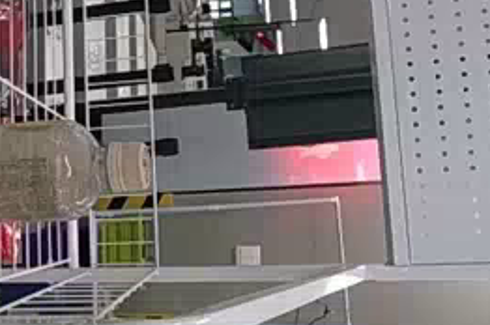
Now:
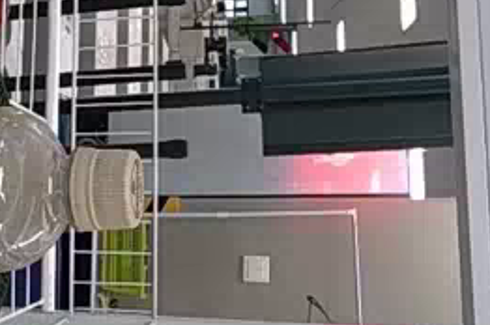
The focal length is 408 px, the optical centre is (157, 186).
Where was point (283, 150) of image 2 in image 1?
[267, 143]
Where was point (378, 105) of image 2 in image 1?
[351, 98]
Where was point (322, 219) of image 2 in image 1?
[308, 208]
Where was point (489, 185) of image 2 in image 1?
[400, 153]
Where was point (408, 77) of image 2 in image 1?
hidden
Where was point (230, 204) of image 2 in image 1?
[222, 198]
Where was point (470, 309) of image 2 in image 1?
[390, 245]
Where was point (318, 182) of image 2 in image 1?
[303, 173]
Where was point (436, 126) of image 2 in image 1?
hidden
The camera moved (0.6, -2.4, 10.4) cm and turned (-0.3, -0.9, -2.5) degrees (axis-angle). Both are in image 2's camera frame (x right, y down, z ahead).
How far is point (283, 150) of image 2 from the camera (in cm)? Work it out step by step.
In image 1: (267, 143)
Lens distortion: small
Without the rotation = (267, 143) rotated by (0.3, 0.9, 2.5) degrees = (276, 146)
Parallax in x = 276 - 283 = -7 px, too small to triangulate
Depth ≈ 135.3 cm
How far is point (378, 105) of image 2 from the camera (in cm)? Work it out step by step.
In image 1: (351, 98)
Lens distortion: small
Without the rotation = (351, 98) rotated by (0.3, 0.9, 2.5) degrees = (363, 104)
Parallax in x = 363 - 378 = -15 px
Pixels from centre = 363 - 157 = 206 px
Depth = (focal length × move right - pixels from centre × move ahead) / parallax = (408 × 0.6 - 206 × 10.4) / (-15) = (244.8 - 2142.4) / (-15) = -1897.6 / (-15) = 126.5 cm
